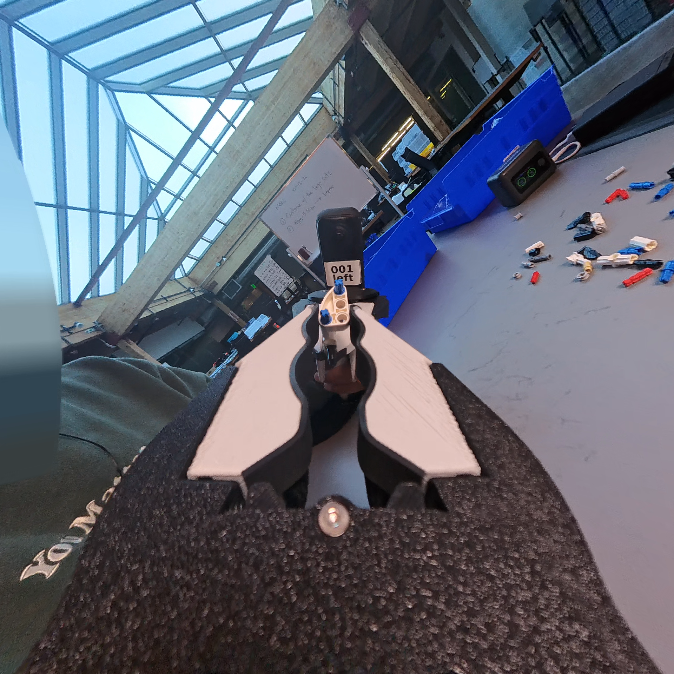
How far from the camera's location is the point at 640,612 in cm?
10.1

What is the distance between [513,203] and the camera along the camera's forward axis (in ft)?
1.489

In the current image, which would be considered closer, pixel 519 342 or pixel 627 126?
pixel 519 342

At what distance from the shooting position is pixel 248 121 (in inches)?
185.83

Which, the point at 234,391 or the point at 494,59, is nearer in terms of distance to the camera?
the point at 234,391

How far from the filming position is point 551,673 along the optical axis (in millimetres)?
37

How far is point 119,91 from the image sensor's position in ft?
16.133

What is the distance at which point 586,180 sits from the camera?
1.126 ft

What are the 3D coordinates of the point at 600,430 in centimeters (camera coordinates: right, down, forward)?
(13.9, 4.9, 14.9)

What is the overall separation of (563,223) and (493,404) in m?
0.246

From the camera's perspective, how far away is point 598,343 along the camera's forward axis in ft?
0.606

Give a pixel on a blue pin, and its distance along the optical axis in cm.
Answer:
[338,288], 14.7 cm

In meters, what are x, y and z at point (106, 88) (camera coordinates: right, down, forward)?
(-3.880, -4.176, 4.761)

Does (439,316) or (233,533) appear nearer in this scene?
(233,533)

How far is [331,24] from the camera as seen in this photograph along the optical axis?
4.428m

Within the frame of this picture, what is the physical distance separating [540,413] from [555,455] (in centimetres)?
3.1

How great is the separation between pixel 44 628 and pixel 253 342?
12.804 ft

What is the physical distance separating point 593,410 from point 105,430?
1.305 ft
